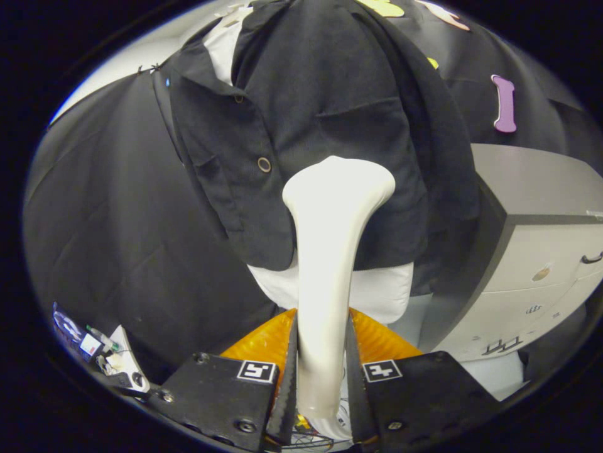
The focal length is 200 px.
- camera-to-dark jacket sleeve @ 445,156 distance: 18.4cm
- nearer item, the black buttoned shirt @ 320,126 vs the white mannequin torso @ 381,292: the black buttoned shirt
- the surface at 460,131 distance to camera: 14.9cm
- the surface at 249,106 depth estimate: 21.5cm
